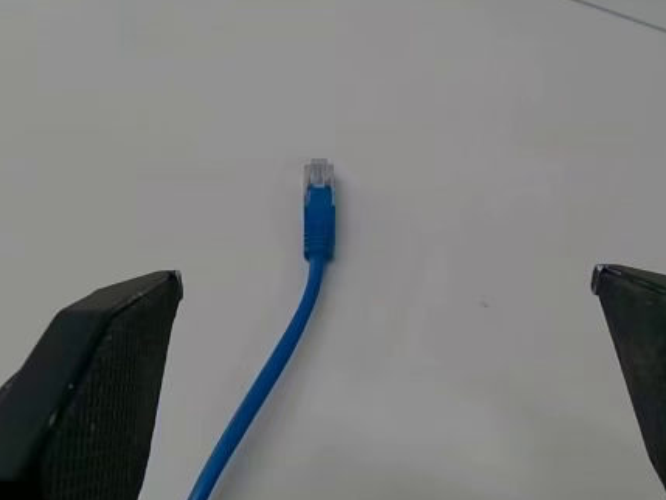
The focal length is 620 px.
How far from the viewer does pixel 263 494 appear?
15.7 cm

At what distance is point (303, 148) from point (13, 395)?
179 millimetres

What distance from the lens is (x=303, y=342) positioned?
186 millimetres

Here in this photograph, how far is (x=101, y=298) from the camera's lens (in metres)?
0.08

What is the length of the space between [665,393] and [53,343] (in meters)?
0.08

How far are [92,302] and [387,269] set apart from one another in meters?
0.13

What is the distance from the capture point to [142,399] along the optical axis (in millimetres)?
83

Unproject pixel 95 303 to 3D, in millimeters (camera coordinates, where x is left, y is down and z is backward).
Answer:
(31, 7, -80)

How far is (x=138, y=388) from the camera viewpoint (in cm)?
8.2

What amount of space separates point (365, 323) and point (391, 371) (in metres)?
0.02

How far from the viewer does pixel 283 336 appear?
179 millimetres

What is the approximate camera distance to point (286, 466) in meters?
0.16

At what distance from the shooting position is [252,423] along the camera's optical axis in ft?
0.56

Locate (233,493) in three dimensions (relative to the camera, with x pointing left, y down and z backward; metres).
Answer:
(0.025, 0.062, -0.157)

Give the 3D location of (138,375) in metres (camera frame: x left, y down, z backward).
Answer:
(0.026, 0.017, -0.082)

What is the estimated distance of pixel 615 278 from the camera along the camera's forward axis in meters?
0.10

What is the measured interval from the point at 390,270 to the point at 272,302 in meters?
0.04

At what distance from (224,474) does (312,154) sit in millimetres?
121
